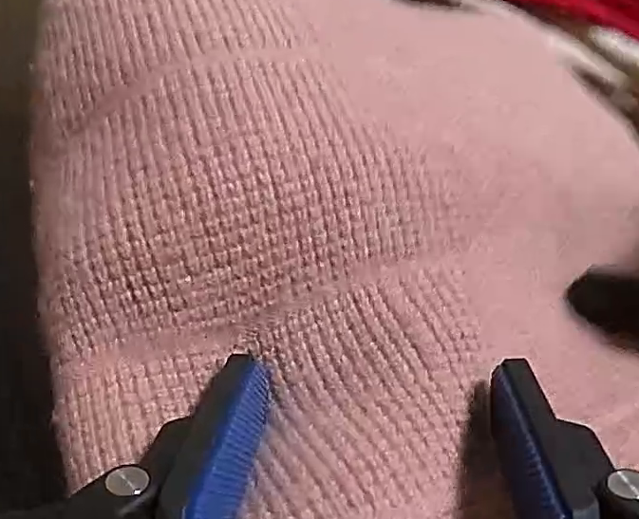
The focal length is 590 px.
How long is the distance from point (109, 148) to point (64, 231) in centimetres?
2.1

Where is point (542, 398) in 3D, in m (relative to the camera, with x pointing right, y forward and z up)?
(0.038, 0.094, -0.025)

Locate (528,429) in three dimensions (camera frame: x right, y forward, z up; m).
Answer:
(0.033, 0.087, -0.028)

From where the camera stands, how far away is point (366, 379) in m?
0.109

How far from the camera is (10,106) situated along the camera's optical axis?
25.8cm

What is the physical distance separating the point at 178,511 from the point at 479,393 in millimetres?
63

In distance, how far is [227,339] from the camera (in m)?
0.117

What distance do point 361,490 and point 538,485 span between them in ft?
0.100

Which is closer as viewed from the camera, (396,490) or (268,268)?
(396,490)

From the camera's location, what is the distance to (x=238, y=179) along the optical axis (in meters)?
0.121

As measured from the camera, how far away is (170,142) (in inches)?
4.81

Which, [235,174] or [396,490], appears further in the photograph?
[235,174]

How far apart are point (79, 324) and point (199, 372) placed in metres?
0.027

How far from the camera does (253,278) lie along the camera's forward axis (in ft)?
0.396

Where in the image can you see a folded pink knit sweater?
[295, 142]

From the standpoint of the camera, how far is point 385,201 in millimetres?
130

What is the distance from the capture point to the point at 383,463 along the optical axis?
0.320 feet
